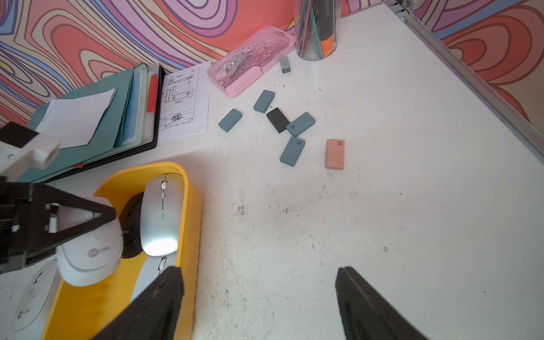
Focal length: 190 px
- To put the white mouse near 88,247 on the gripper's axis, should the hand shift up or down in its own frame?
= down
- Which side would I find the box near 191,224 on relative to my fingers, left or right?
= left
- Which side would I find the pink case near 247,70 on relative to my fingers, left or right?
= left
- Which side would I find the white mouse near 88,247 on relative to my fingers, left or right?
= left
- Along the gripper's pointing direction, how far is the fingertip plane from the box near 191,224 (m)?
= 0.139
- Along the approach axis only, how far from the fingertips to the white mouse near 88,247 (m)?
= 0.105
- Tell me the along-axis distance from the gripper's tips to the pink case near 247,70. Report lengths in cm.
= 40.2
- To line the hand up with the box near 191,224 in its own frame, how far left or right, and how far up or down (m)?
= 0.100 left, 0.091 down
